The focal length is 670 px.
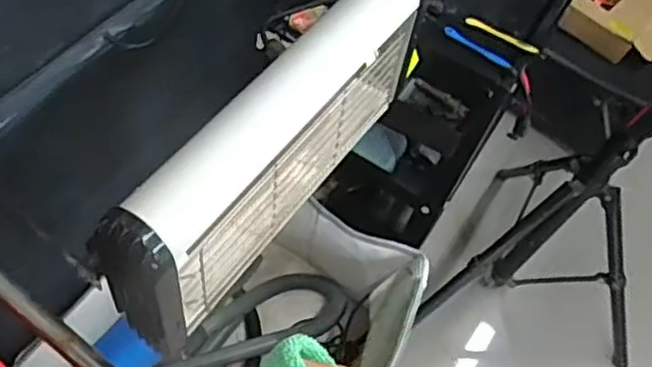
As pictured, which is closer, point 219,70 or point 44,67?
point 44,67

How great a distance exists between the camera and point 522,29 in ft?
3.450

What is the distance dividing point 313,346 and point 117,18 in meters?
0.495

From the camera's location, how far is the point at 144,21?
0.741 metres

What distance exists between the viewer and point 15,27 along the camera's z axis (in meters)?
0.568

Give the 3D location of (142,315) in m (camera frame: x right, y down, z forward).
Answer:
(-0.154, 0.111, 0.555)

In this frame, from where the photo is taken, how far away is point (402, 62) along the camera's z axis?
0.747 metres

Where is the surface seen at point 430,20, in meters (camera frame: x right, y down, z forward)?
(0.140, -0.221, 0.923)

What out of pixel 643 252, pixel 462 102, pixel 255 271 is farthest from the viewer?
pixel 643 252

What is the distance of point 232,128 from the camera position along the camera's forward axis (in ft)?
1.952

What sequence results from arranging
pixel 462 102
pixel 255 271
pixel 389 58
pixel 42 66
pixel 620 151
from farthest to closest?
1. pixel 255 271
2. pixel 620 151
3. pixel 462 102
4. pixel 389 58
5. pixel 42 66

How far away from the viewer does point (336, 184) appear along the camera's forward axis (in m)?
1.399

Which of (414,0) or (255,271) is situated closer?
(414,0)

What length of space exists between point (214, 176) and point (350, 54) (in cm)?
17.7

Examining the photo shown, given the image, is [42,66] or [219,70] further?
[219,70]

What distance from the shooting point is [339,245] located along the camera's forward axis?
1224 mm

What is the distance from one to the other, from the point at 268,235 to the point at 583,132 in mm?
1148

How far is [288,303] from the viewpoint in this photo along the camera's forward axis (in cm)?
138.2

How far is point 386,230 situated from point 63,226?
0.770 m

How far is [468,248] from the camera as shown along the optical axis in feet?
5.320

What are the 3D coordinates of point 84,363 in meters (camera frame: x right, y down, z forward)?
(-0.227, 0.169, 0.616)

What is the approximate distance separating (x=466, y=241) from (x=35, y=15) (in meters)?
1.209

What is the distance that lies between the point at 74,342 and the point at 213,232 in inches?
6.95
